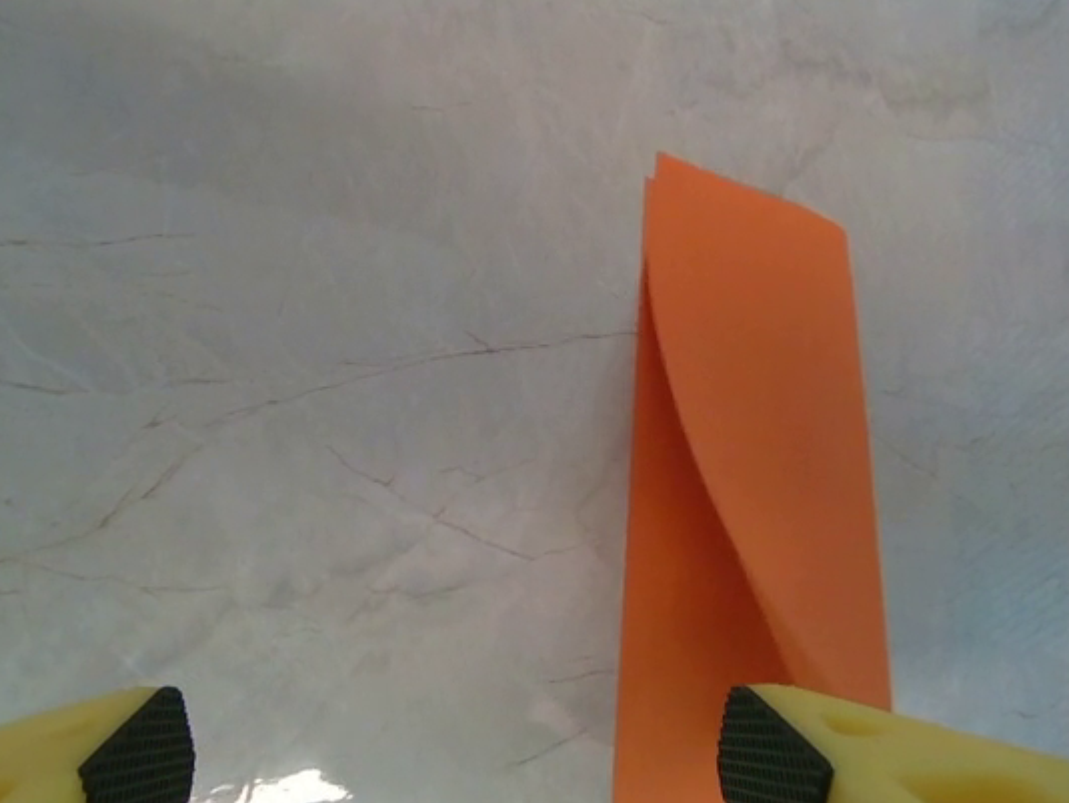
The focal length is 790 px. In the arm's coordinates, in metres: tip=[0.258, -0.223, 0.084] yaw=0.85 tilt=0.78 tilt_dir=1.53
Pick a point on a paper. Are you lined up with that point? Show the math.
Paper: pixel (751, 507)
Going straight down, the gripper lands at: (231, 620)
Error right in the picture ≈ 0.163 m
Error up in the picture ≈ 0.011 m
Picture right, in the arm's axes = (cos(yaw), sin(yaw)) = (cos(0.85), sin(0.85)) = (0.660, 0.751)
Picture up, in the arm's axes = (-sin(yaw), cos(yaw)) = (-0.751, 0.660)
Move = error right × picture right + error up × picture up = 0.163 × (0.660, 0.751) + 0.011 × (-0.751, 0.660) = (0.099, 0.130) m
Target = tip + move = (0.258, -0.223) + (0.099, 0.130) = (0.357, -0.093) m
Distance to move = √(0.099² + 0.130²) = 0.163 m
Lined up (within 0.02 m)? 0.163 ≥ 0.02, so no
